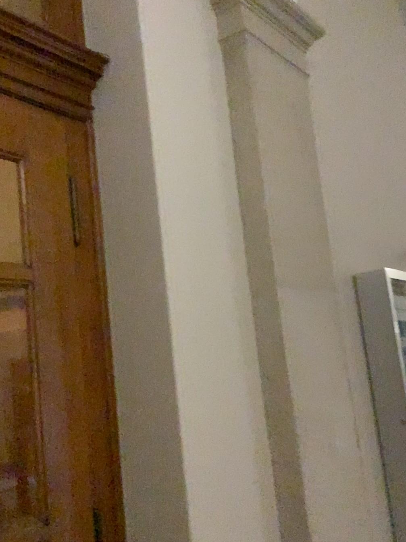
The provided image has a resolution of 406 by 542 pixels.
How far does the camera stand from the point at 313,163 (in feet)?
9.24

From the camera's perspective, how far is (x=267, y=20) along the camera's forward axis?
2607mm

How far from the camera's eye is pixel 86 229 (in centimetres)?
210

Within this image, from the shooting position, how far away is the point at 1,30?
1863 millimetres

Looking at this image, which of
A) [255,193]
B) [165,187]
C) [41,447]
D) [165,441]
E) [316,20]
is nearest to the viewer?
[41,447]

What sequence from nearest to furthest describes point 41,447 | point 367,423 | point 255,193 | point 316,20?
1. point 41,447
2. point 255,193
3. point 367,423
4. point 316,20

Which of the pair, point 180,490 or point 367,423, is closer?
point 180,490

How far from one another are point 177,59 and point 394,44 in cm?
324

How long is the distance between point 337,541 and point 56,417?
1.18m

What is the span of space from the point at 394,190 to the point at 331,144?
1053mm

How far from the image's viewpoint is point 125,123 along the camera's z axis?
2.08 metres

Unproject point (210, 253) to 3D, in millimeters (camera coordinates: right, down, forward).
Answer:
(26, -59, 2212)

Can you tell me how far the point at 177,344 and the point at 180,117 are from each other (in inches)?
31.1

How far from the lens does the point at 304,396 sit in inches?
91.7

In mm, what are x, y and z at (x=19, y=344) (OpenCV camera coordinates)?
(-876, 352, 3104)

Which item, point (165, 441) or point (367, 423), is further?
point (367, 423)

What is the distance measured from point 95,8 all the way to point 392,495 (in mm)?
2435

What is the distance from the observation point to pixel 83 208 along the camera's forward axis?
2105 mm

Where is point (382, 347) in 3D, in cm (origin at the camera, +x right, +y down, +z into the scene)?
(88, 38, 314)

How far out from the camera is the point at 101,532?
194cm

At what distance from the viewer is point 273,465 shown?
7.37 feet

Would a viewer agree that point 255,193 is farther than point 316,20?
No

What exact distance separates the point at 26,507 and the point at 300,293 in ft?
5.04
